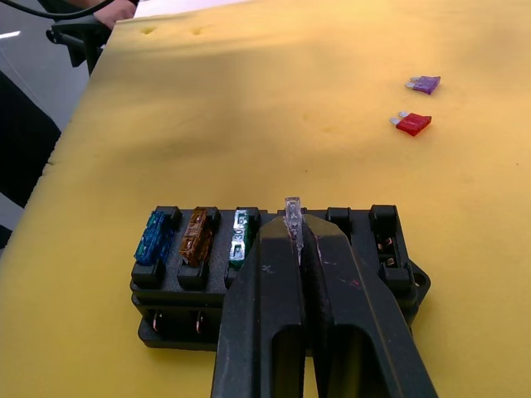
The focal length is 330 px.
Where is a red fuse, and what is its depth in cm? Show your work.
Location: (411, 123)
Endpoints: (390, 120), (425, 126)
Size in pixels = √((425 − 390)² + (126 − 120)²) = 36 px
Physical size ≈ 2.0 cm
Depth = focal length × physical size ÷ size in pixels = 330 × 2.0 ÷ 36 = 18.3 cm
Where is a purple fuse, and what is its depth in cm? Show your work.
Location: (425, 83)
Endpoints: (406, 85), (437, 85)
Size in pixels = 437 − 406 = 31 px
Physical size ≈ 2.0 cm
Depth = focal length × physical size ÷ size in pixels = 330 × 2.0 ÷ 31 = 21.3 cm
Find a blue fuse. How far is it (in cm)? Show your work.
Location: (155, 240)
Endpoints: (142, 234), (170, 245)
Size in pixels = √((170 − 142)² + (245 − 234)²) = 30 px
Physical size ≈ 1.1 cm
Depth = focal length × physical size ÷ size in pixels = 330 × 1.1 ÷ 30 = 12.1 cm
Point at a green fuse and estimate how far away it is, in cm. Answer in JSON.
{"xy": [241, 228], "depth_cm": 11.6}
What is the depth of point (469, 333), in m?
0.113
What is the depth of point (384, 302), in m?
0.063
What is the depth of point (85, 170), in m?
0.190
